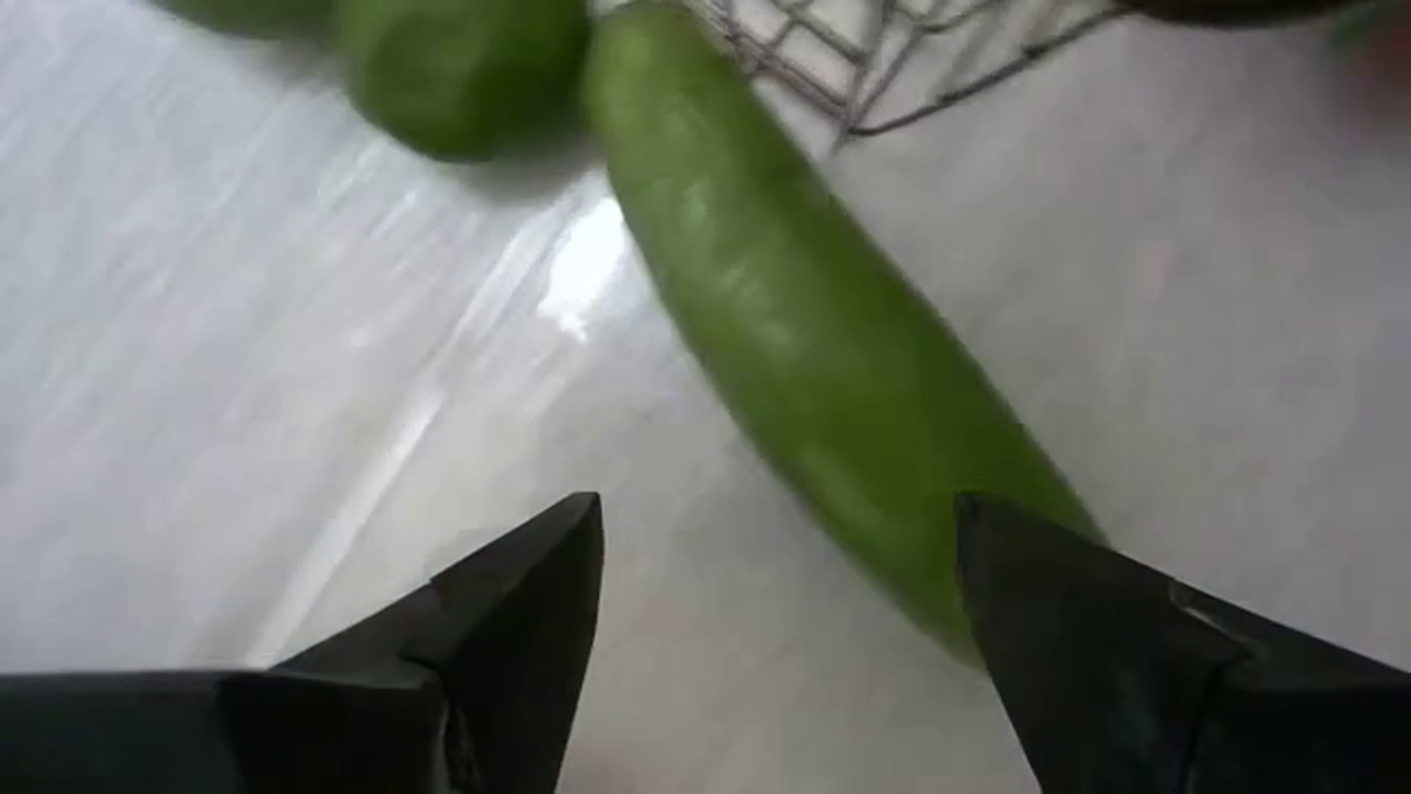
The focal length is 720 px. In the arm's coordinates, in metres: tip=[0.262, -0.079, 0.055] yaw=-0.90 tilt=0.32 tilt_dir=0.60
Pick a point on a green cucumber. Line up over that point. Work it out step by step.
Green cucumber: at (865, 404)
Spot straight below the gripper: (748, 476)
Error right in the image ~ 0.019 m
Error up in the image ~ 0.019 m
Image right, in the arm's axes = (cos(yaw), sin(yaw)) = (cos(-0.90), sin(-0.90)) = (0.622, -0.783)
Image up, in the arm's axes = (-sin(yaw), cos(yaw)) = (0.783, 0.622)
Move = error right * image right + error up * image up = 0.019 * (0.622, -0.783) + 0.019 * (0.783, 0.622) = (0.027, -0.003) m
New position = tip + move = (0.262, -0.079) + (0.027, -0.003) = (0.289, -0.082) m
Length of the move = sqrt(0.027**2 + (-0.003)**2) = 0.027 m
Already lined up (within 0.02 m)? 0.027 >= 0.02, so no
